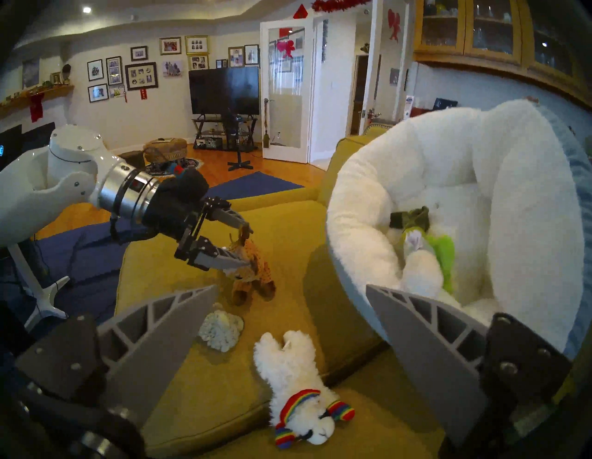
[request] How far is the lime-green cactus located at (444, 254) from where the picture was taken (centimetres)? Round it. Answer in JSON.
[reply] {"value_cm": 33}
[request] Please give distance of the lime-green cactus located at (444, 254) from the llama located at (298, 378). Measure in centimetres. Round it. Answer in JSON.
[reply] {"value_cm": 28}
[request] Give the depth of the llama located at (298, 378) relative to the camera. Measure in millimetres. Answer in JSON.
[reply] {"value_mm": 274}
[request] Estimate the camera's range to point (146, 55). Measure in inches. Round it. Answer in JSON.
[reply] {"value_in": 137}
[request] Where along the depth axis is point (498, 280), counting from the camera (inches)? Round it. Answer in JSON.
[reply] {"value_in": 10}
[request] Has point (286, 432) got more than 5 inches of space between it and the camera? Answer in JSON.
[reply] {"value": true}
